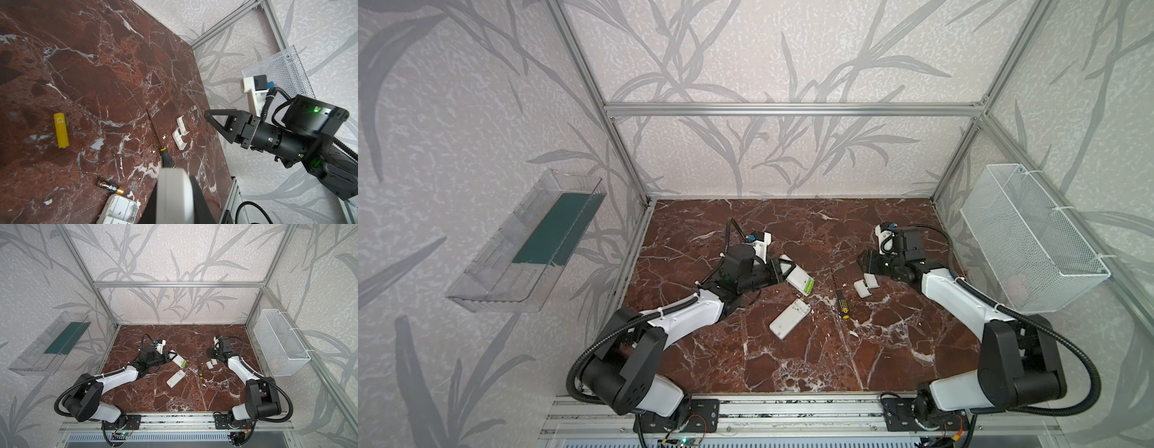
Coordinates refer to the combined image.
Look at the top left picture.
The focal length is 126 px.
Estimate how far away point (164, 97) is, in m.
0.378
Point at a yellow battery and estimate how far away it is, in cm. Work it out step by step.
Pixel: (61, 130)
Endpoints: (58, 113), (64, 147)
Span in pixels = √((64 - 58)² + (147 - 113)²) = 35 px
Actual span ≈ 4.3 cm
Depth = focal length × actual span / span in pixels = 126 × 4.3 / 35 = 15.5 cm
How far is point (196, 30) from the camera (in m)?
0.655
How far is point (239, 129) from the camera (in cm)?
24.6
